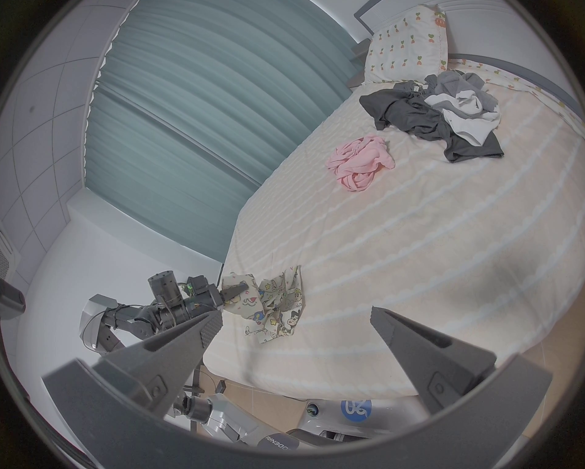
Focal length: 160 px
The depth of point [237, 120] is 1228 millimeters.
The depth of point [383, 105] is 391 millimeters.
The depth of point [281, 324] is 409 millimeters.
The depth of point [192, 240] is 2219 millimeters.
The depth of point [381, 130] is 483 millimeters.
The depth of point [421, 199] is 281 millimeters.
